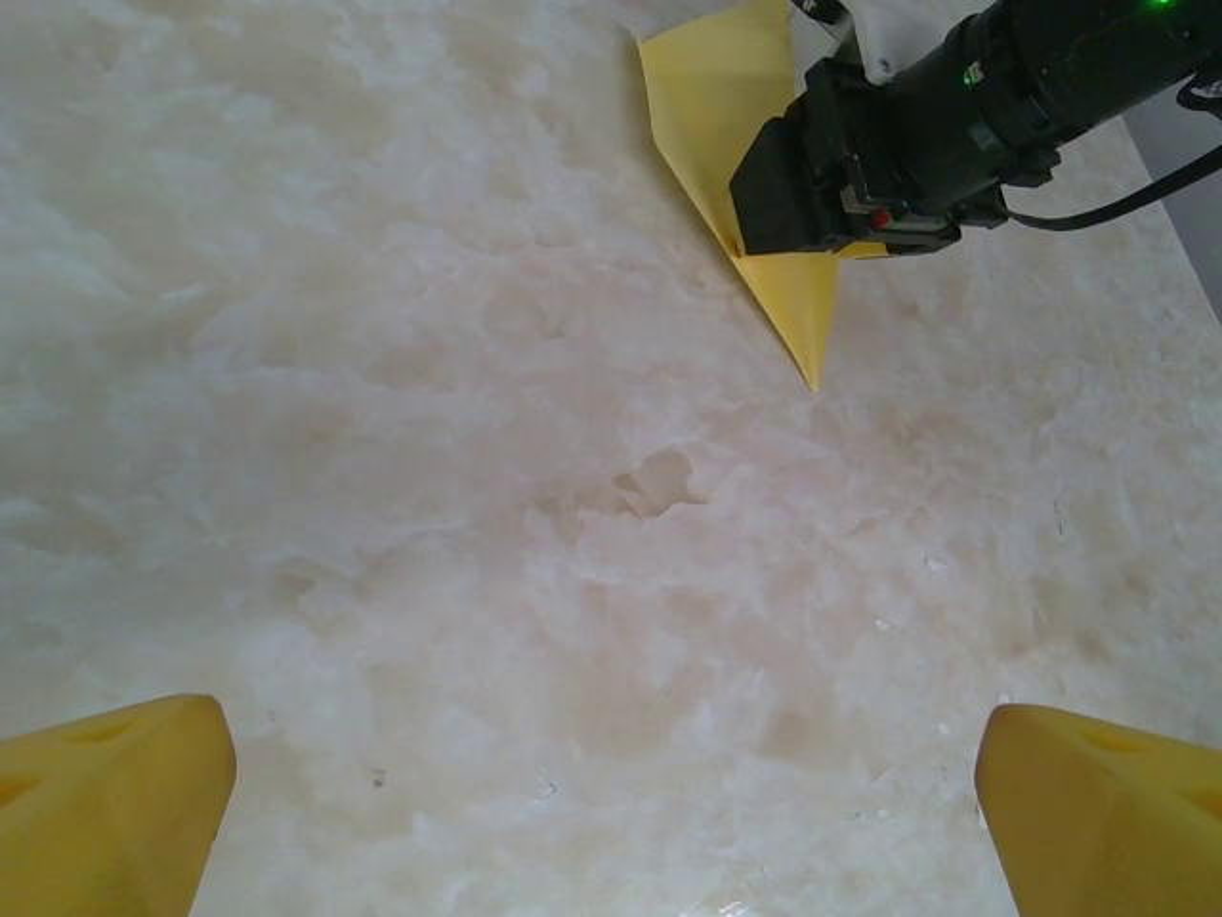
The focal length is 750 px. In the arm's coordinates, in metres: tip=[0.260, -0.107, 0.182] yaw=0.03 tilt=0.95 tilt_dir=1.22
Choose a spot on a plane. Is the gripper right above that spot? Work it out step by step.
Plane: pixel (716, 98)
Where the gripper would land: (354, 763)
Gap right in the image ≈ 0.135 m
Gap up in the image ≈ 0.319 m
Image right, in the arm's axes = (cos(yaw), sin(yaw)) = (cos(0.03), sin(0.03)) = (1.000, 0.030)
Image up, in the arm's axes = (-sin(yaw), cos(yaw)) = (-0.030, 1.000)
Move = gap right × image right + gap up × image up = 0.135 × (1.000, 0.030) + 0.319 × (-0.030, 1.000) = (0.125, 0.323) m
New position = tip + move = (0.260, -0.107) + (0.125, 0.323) = (0.385, 0.216) m
Length of the move = √(0.125² + 0.323²) = 0.346 m
Lined up (within 0.02 m)? 0.346 ≥ 0.02, so no
